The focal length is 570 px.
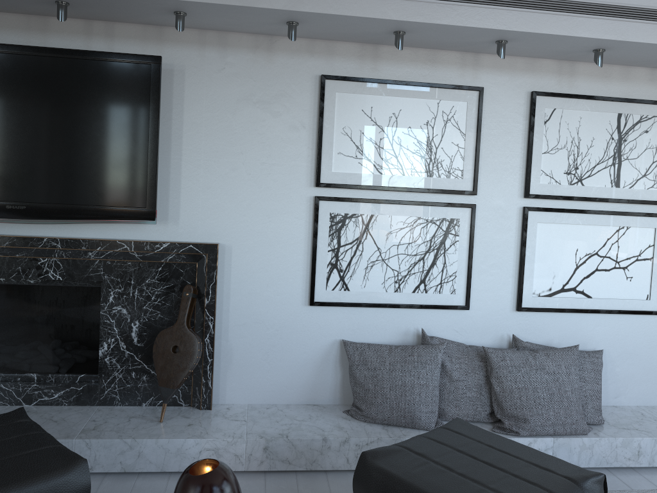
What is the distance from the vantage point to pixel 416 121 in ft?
8.91

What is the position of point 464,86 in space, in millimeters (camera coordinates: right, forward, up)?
(655, 2732, 657)

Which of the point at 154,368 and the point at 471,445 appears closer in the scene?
the point at 471,445

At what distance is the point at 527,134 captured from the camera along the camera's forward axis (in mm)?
2805

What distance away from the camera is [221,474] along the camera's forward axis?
1122mm

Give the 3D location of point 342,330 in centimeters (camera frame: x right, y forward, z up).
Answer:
(7, 275, -52)

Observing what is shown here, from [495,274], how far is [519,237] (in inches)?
8.7

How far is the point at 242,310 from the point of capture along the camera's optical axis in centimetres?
268

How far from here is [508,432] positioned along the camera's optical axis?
2.50 meters

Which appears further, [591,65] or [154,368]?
[591,65]

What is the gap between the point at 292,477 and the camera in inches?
92.0

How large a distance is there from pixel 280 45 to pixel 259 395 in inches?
64.9

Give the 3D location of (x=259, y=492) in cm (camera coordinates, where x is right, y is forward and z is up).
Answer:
(-27, 221, -104)

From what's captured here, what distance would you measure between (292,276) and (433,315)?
0.72 m

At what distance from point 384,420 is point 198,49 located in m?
1.87

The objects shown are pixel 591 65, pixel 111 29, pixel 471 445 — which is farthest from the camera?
pixel 591 65

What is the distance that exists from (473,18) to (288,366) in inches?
69.3

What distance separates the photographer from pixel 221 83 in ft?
8.57

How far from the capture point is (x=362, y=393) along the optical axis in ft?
8.50

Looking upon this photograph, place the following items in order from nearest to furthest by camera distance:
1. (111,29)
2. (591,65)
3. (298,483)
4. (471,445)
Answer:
(471,445) → (298,483) → (111,29) → (591,65)

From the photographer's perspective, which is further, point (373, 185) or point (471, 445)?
point (373, 185)

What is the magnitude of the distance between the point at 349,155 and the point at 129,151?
0.98 meters

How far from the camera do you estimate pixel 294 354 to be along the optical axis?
107 inches
